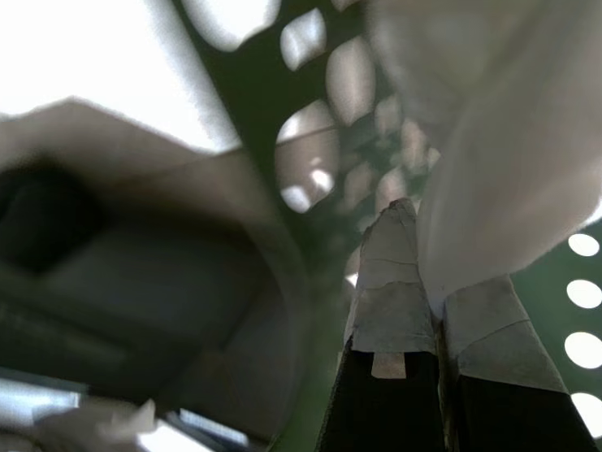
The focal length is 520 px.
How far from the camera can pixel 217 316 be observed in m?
0.45

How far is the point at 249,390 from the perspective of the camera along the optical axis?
0.41 meters

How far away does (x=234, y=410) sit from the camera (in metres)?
0.39

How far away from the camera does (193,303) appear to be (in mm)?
462

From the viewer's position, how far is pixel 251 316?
1.516ft

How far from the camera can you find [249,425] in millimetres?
390

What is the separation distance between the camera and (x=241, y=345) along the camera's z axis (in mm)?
432

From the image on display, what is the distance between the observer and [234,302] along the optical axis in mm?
475

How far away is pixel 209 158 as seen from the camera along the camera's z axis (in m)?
0.54
